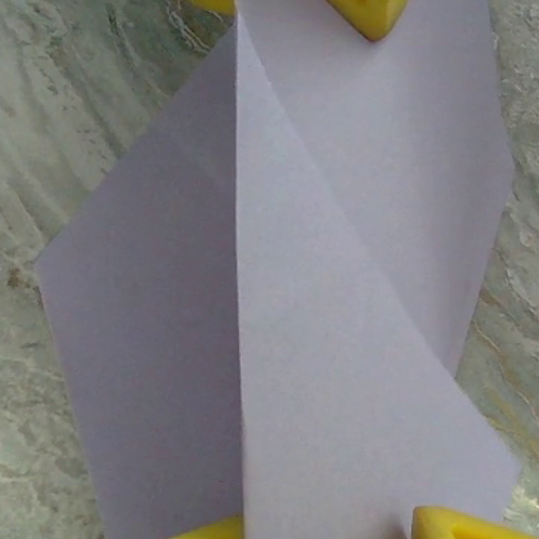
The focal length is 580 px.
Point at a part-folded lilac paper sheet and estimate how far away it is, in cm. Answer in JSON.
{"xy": [213, 422], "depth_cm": 11.4}
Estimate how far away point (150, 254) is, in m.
0.123
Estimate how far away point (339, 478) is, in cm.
8.1
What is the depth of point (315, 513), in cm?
7.9
